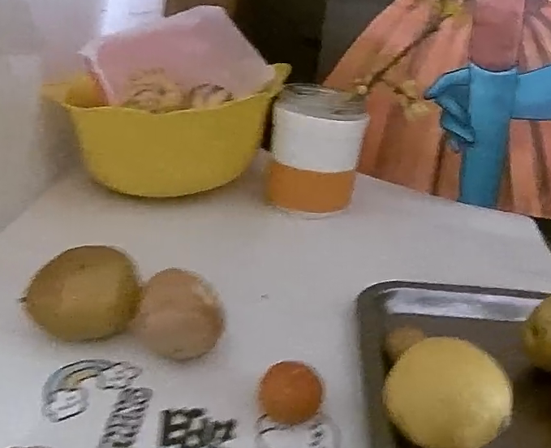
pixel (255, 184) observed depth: 60 cm
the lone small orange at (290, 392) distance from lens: 28 cm
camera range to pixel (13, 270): 40 cm
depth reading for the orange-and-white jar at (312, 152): 52 cm
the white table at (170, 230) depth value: 49 cm
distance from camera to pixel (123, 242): 46 cm
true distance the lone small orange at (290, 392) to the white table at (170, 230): 24 cm
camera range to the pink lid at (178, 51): 53 cm
